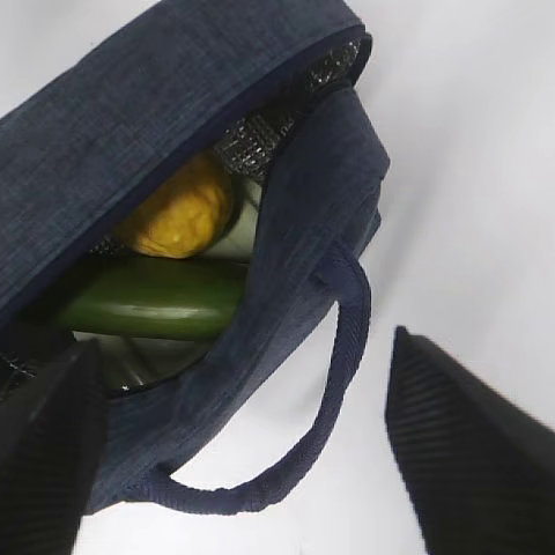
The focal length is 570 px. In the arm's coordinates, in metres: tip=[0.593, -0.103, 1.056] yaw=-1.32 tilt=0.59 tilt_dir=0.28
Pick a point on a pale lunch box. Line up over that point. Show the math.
Pale lunch box: at (137, 360)
Going straight down, the gripper lands at: (247, 365)
Gap right in the image ≈ -0.057 m
Gap up in the image ≈ 0.000 m
Image right, in the arm's axes = (cos(yaw), sin(yaw)) = (cos(-1.32), sin(-1.32)) = (0.248, -0.969)
Image up, in the arm's axes = (-sin(yaw), cos(yaw)) = (0.969, 0.248)
Move = gap right · image right + gap up · image up = -0.057 · (0.248, -0.969) + 0.000 · (0.969, 0.248) = (-0.014, 0.055) m
New position = tip + move = (0.593, -0.103) + (-0.014, 0.055) = (0.579, -0.048) m
Length of the move = √((-0.014)² + 0.055²) = 0.057 m
Lined up before moving (within 0.02 m)? 0.057 ≥ 0.02, so no
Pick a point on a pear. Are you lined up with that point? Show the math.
Pear: at (178, 213)
Going straight down, the gripper lands at: (247, 365)
Gap right in the image ≈ -0.032 m
Gap up in the image ≈ 0.069 m
Image right, in the arm's axes = (cos(yaw), sin(yaw)) = (cos(-1.32), sin(-1.32)) = (0.248, -0.969)
Image up, in the arm's axes = (-sin(yaw), cos(yaw)) = (0.969, 0.248)
Move = gap right · image right + gap up · image up = -0.032 · (0.248, -0.969) + 0.069 · (0.969, 0.248) = (0.059, 0.048) m
New position = tip + move = (0.593, -0.103) + (0.059, 0.048) = (0.652, -0.055) m
Length of the move = √(0.059² + 0.048²) = 0.076 m
Lined up (within 0.02 m)? 0.076 ≥ 0.02, so no
